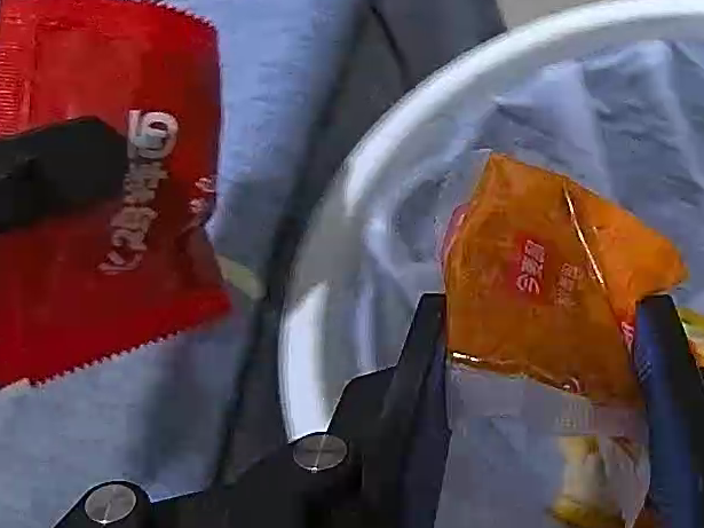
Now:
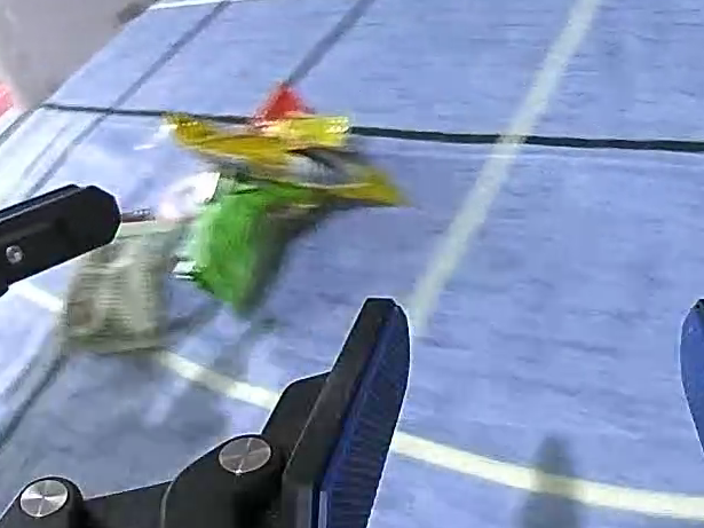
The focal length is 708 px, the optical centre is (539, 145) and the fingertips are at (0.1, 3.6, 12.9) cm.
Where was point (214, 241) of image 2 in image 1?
out of view
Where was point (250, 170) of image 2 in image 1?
out of view
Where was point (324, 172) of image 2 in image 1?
out of view
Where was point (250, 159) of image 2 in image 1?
out of view
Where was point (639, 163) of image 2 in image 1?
[200, 2]
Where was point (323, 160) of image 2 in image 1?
out of view
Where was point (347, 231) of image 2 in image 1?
out of view
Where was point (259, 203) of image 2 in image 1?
out of view
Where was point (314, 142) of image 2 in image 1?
out of view
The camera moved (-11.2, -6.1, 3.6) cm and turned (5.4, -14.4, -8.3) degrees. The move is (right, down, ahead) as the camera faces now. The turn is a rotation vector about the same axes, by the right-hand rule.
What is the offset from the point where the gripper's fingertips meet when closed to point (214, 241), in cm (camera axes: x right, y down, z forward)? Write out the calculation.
In image 1: out of view, so can't triangulate
Depth by eye ≈ 27.6 cm
Right of the camera ≈ -13.8 cm
Down from the camera ≈ 4.1 cm
Offset = (right, down, depth) - fingertips = (-13.8, 4.1, 27.6) - (0.1, 3.6, 12.9) = (-13.9, 0.5, 14.7) cm
Between the fingers? no
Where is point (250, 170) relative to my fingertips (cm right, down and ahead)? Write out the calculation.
In image 1: out of view, so can't triangulate
Depth by eye ≈ 30.1 cm
Right of the camera ≈ -13.1 cm
Down from the camera ≈ 1.1 cm
Offset = (right, down, depth) - fingertips = (-13.1, 1.1, 30.1) - (0.1, 3.6, 12.9) = (-13.2, -2.5, 17.2) cm
Between the fingers? no
